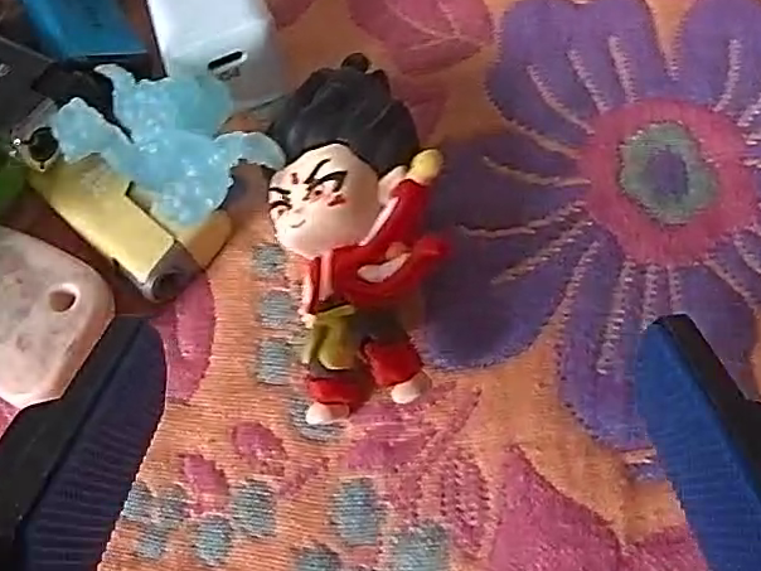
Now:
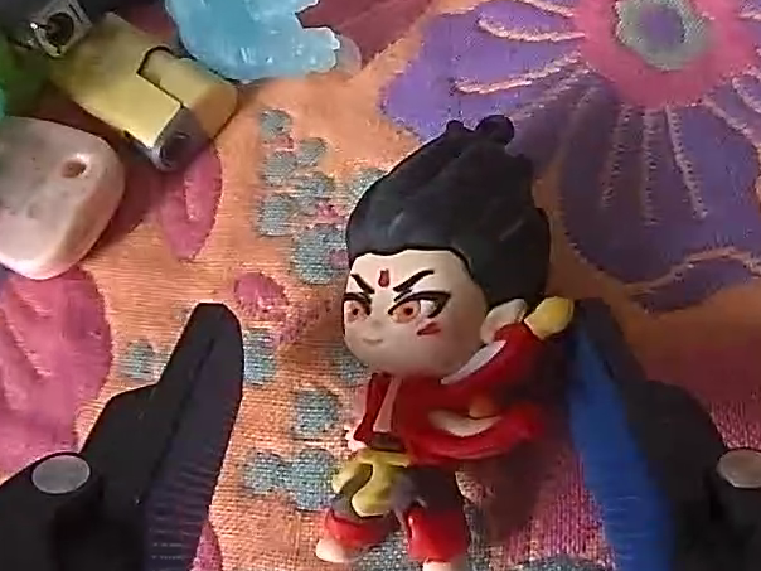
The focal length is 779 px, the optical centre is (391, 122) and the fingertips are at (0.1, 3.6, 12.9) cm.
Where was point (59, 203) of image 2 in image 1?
[49, 338]
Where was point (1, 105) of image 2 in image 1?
out of view
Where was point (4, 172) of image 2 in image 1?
out of view
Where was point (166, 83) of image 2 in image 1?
[157, 212]
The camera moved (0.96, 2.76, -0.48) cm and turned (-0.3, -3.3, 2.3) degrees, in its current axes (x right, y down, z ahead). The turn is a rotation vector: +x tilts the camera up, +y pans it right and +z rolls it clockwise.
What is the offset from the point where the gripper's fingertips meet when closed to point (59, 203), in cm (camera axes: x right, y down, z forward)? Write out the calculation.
Match in image 1: (49, 338)
Lens distortion: too large to triangulate
Depth ≈ 14.7 cm
Right of the camera ≈ -6.7 cm
Down from the camera ≈ 1.6 cm
Offset = (right, down, depth) − fingertips = (-6.7, 1.6, 14.7) − (0.1, 3.6, 12.9) = (-6.8, -2.0, 1.8) cm
If I closed now, would that point be between the fingertips? no
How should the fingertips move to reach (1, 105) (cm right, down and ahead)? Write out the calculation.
Match in image 1: out of view, so can't triangulate
Depth ≈ 15.7 cm
Right of the camera ≈ -8.6 cm
Down from the camera ≈ -0.4 cm
Offset = (right, down, depth) − fingertips = (-8.6, -0.4, 15.7) − (0.1, 3.6, 12.9) = (-8.7, -4.0, 2.8) cm
If I closed now, would that point be between the fingertips? no
